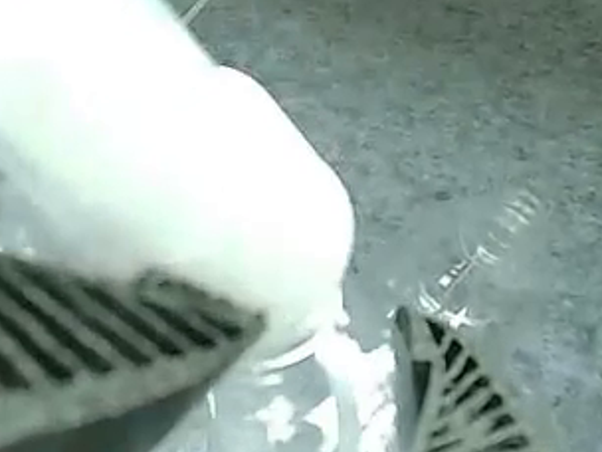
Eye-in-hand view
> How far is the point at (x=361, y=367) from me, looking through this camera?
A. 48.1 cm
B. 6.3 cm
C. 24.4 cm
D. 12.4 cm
C
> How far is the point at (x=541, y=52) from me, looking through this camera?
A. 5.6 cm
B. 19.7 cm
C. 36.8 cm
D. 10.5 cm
C
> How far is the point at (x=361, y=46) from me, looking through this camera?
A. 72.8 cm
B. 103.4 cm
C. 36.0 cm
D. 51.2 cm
C
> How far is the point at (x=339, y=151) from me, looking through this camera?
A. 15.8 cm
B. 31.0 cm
B
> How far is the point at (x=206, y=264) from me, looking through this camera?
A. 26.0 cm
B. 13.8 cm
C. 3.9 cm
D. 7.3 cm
D
